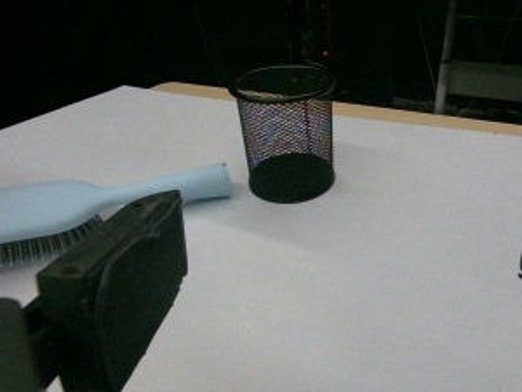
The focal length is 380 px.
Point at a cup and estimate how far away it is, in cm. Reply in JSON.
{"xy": [296, 162], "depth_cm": 31.7}
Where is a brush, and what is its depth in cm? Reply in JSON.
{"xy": [20, 223], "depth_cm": 26.6}
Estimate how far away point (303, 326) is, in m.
0.226
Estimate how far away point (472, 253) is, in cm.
27.1
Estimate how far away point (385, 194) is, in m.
0.340
